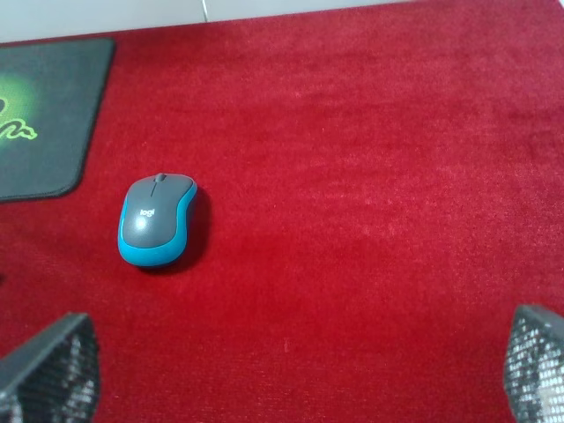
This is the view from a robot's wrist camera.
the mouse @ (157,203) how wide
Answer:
5.5 cm
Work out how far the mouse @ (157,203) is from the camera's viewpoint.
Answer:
42.4 cm
